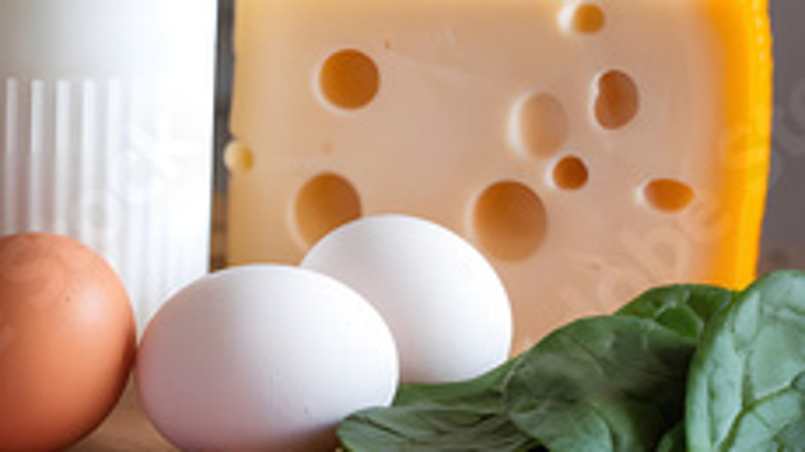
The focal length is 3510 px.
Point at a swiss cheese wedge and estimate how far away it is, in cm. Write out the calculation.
Location: (512, 110)
Endpoints: (232, 96), (764, 124)
Size in pixels = sqrt((764 - 232)**2 + (124 - 96)**2) = 533 px
True size ~ 13.7 cm
Distance from the camera = focal length * true size / size in pixels = 3510 * 13.7 / 533 = 90.2 cm
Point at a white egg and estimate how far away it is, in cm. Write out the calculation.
Location: (264, 366)
Endpoints: (138, 383), (393, 348)
Size in pixels = sqrt((393 - 138)**2 + (383 - 348)**2) = 257 px
True size ~ 5.7 cm
Distance from the camera = focal length * true size / size in pixels = 3510 * 5.7 / 257 = 77.8 cm
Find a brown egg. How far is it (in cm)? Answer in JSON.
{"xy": [26, 345], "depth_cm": 77.4}
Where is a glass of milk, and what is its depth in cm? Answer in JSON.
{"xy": [61, 29], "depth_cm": 82.8}
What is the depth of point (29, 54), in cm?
83.0
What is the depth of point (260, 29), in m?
0.908
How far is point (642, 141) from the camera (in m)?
0.888
